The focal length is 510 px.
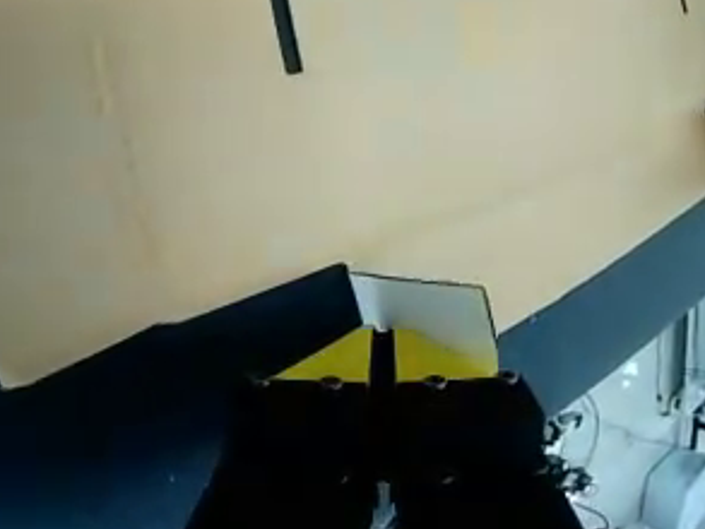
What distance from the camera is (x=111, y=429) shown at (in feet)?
0.358

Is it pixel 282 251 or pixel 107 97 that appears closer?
pixel 107 97

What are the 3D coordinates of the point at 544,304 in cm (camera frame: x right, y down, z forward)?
(6.1, 1.5, 15.7)

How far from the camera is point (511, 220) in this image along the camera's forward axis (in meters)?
0.145

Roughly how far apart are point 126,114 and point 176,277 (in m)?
0.037

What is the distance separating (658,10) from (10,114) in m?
0.230

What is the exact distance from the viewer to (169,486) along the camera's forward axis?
0.118 meters

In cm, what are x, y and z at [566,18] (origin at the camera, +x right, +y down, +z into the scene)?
(7.2, -7.9, 14.3)

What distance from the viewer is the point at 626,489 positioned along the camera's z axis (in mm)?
1719

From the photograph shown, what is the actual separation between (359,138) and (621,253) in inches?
4.57

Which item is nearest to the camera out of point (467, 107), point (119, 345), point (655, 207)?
point (119, 345)

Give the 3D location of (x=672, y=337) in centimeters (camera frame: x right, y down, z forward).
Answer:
(115.2, 33.5, 160.3)

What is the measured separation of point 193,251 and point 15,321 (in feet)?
0.148

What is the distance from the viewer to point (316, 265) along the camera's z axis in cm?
12.2

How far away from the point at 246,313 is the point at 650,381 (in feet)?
6.203

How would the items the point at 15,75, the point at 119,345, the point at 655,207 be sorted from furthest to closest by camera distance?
the point at 655,207
the point at 119,345
the point at 15,75

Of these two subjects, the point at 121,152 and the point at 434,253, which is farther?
the point at 434,253

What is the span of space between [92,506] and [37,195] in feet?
0.262

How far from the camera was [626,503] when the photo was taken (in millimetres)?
1754

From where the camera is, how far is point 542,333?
16.5cm

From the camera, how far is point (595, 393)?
144.3cm

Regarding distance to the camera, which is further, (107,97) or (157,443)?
(157,443)

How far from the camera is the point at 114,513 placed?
0.113 meters
